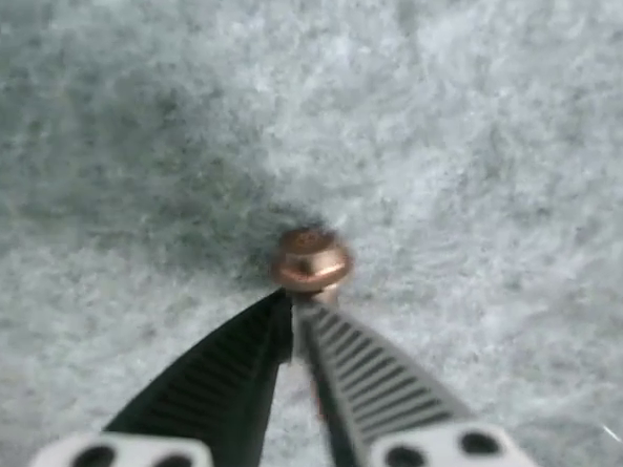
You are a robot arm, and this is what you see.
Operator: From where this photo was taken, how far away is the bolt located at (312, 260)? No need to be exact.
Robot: 11 centimetres.
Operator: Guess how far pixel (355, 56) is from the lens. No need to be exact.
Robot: 9 centimetres.
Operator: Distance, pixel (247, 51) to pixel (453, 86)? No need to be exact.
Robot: 4 centimetres.
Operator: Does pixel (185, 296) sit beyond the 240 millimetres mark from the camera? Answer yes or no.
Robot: No.
